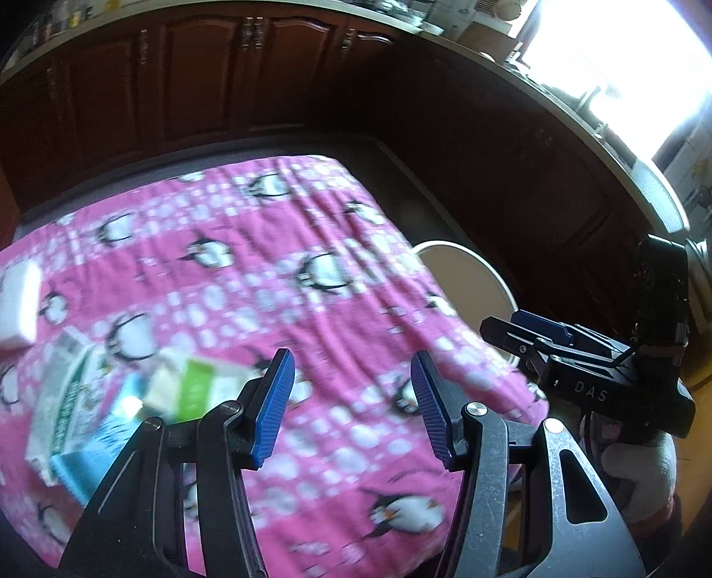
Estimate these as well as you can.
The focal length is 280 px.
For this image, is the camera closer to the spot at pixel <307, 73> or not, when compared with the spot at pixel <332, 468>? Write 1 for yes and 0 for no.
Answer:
0
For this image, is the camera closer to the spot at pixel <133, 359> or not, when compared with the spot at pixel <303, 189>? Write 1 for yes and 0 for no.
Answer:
1
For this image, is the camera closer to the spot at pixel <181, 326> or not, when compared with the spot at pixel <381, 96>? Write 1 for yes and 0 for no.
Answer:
1
